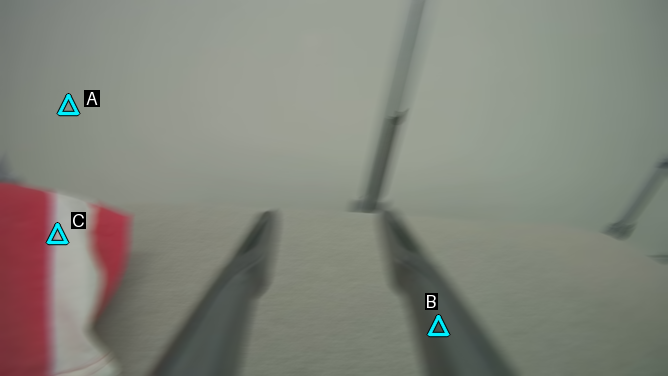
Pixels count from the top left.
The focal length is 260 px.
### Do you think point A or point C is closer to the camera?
Going with point C.

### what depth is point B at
2.4 inches, roughly.

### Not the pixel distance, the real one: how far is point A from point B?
Around 34.3 inches.

